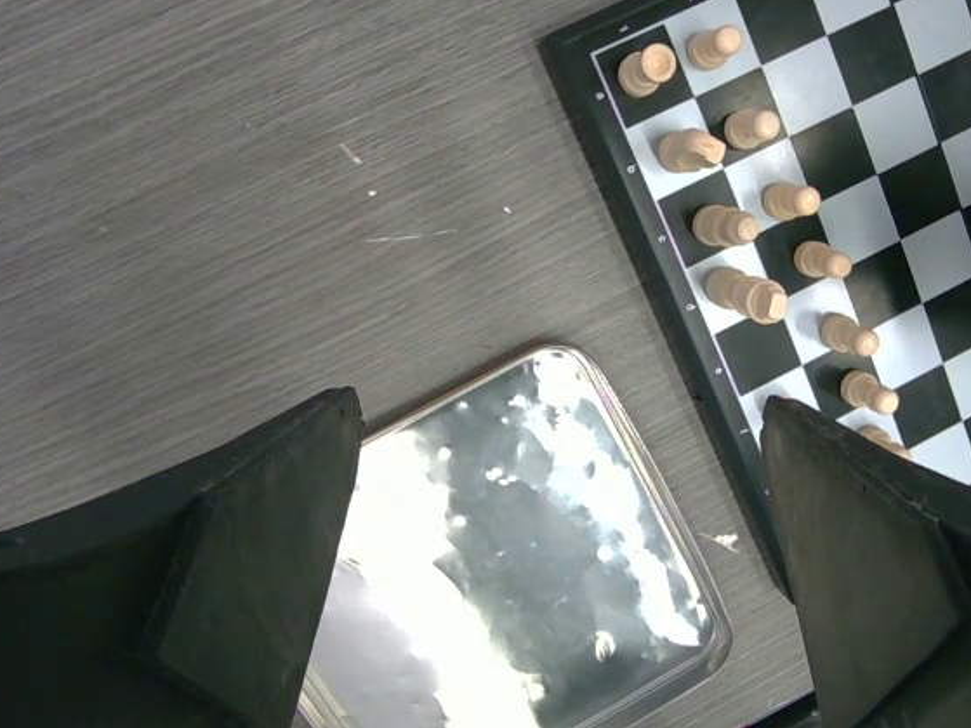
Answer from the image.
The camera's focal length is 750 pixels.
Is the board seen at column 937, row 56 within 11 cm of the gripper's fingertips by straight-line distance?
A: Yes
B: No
B

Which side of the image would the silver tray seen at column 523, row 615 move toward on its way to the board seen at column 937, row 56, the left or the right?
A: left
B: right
B

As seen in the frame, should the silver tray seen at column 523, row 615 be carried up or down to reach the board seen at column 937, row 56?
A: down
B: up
B

